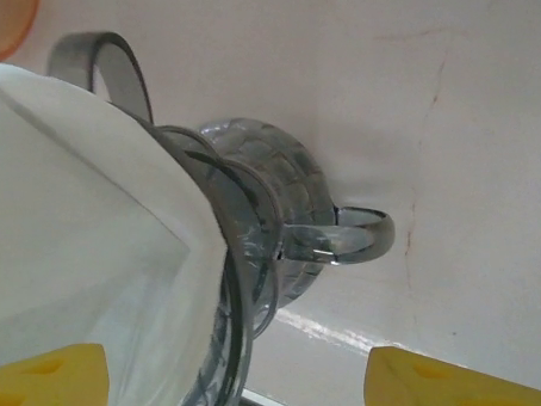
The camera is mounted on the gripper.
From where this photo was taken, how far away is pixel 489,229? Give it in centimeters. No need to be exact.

Around 25 centimeters.

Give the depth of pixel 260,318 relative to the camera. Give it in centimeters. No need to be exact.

It's roughly 18 centimeters from the lens.

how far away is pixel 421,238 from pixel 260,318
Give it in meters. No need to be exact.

0.12 meters

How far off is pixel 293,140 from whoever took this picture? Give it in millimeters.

257 millimeters, roughly.

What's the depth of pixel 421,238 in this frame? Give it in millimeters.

260 millimeters, roughly.

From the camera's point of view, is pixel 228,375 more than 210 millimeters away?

No

